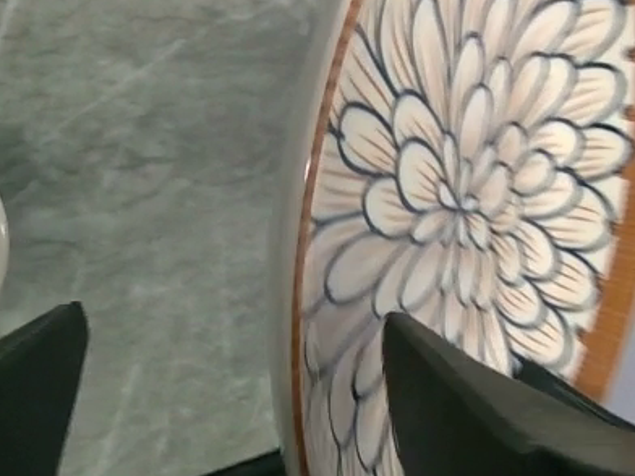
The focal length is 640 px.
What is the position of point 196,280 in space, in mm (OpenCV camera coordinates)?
(-71, 25, 366)

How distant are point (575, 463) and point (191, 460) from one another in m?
0.362

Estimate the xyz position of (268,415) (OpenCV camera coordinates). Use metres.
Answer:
(-0.034, 0.119, 0.424)

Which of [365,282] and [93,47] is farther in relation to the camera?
[93,47]

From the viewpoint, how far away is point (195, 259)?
1.189 ft

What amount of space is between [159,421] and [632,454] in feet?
1.098

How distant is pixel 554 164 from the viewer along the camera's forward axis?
0.225 meters

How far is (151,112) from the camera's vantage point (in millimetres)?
326

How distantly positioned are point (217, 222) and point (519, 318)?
19.3 centimetres

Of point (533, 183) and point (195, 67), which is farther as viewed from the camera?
point (195, 67)

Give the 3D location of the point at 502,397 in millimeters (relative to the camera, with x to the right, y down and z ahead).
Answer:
(27, 23, 95)

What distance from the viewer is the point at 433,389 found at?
0.109 m

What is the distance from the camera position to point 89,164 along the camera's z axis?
31.0cm

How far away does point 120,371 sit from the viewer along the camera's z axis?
1.130 ft

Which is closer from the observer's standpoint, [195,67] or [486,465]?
[486,465]

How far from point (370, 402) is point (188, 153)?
221 millimetres

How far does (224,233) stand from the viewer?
1.220 feet

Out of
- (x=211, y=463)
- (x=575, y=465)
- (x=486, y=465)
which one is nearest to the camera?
(x=575, y=465)

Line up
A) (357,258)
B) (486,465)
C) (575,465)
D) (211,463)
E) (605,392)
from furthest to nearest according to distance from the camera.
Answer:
(211,463)
(605,392)
(357,258)
(486,465)
(575,465)

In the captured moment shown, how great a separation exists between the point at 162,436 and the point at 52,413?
0.264 metres

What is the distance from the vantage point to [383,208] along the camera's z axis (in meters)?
0.156

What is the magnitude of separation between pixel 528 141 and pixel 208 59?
19.5 cm

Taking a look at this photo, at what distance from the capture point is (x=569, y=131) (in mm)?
223
